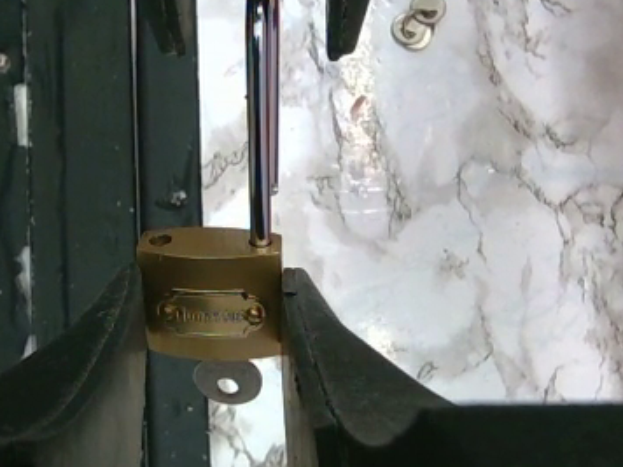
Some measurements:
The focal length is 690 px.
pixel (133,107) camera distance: 38.8 centimeters.
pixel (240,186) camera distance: 39.1 centimeters.
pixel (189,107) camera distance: 39.1 centimeters.
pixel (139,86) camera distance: 38.8 centimeters.
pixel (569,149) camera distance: 40.7 centimeters.
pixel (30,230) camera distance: 38.1 centimeters.
